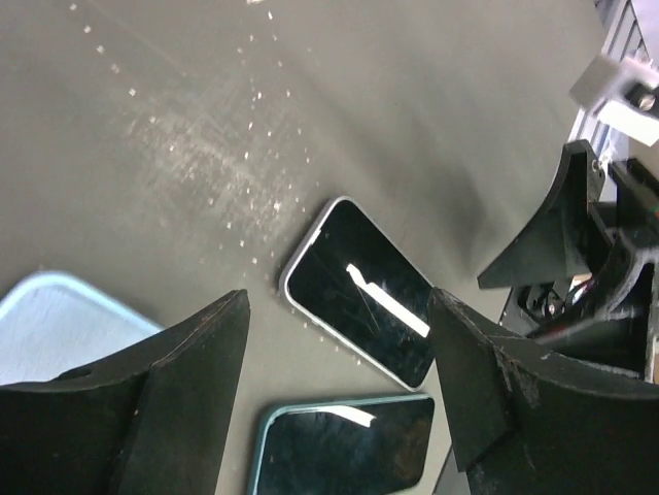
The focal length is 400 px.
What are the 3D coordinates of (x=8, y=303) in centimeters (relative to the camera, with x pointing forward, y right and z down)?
(15.3, -12.6, 2.1)

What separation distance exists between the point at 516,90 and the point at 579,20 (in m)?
0.149

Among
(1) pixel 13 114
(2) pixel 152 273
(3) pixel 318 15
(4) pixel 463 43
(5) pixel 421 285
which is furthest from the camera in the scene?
(4) pixel 463 43

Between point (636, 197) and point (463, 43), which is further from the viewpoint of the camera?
point (463, 43)

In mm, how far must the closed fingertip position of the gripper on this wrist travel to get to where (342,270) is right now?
92

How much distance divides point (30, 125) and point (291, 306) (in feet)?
0.482

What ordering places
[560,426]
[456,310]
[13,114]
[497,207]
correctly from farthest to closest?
[497,207] → [13,114] → [456,310] → [560,426]

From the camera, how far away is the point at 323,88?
23.6cm

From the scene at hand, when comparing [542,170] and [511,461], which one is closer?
[511,461]

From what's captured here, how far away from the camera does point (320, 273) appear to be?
0.232 meters

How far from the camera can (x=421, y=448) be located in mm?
298

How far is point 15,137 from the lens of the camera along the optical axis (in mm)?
154

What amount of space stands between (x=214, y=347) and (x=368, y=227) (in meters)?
0.157

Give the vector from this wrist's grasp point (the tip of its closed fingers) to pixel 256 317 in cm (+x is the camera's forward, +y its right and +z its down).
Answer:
(7.0, -4.3, 1.8)

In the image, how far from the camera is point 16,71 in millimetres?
153

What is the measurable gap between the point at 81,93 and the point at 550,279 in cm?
31.6

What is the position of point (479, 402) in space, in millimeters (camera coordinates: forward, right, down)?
(96, 35, 37)

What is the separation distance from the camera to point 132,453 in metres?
0.068

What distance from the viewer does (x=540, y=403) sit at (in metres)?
0.066

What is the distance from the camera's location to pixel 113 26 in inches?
6.72

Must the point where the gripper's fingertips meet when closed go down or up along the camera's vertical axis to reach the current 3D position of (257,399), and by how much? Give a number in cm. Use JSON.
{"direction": "down", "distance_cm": 6.5}

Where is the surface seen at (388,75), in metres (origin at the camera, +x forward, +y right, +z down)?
(0.265, 0.036, -0.114)

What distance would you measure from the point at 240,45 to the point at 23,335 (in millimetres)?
164

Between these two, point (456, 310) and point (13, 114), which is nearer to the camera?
point (456, 310)

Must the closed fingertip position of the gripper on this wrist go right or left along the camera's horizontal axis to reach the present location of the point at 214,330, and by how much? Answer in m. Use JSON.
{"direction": "left", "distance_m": 0.034}

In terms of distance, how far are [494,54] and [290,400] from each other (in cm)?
31.3

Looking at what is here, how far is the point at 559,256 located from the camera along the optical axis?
0.958ft
